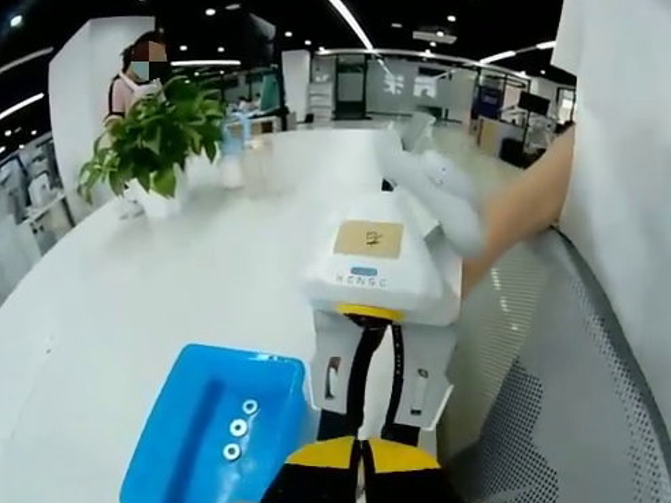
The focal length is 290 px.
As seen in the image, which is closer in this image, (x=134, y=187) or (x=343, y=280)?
(x=343, y=280)

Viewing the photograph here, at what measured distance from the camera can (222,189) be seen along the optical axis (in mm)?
759

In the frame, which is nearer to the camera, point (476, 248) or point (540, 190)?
point (476, 248)

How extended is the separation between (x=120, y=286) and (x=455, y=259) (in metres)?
0.532

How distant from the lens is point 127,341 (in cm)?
30.8

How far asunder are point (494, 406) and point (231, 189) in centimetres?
76.1

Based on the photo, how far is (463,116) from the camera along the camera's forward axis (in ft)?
15.543

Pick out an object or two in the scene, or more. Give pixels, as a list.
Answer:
- grey mesh chair (554, 420)

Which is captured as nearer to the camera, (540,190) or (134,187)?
(540,190)

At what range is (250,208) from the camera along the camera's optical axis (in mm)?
625

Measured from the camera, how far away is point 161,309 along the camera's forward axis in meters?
0.358

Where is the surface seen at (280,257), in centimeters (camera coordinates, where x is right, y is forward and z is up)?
(-8.6, 44.9, -0.9)

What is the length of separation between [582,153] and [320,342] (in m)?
0.254

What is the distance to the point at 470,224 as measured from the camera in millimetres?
99

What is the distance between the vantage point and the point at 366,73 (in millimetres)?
4689

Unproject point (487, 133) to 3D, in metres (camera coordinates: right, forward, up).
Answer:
(1.994, 3.332, 1.706)

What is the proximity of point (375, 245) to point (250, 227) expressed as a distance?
477 millimetres

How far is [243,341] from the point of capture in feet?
1.010
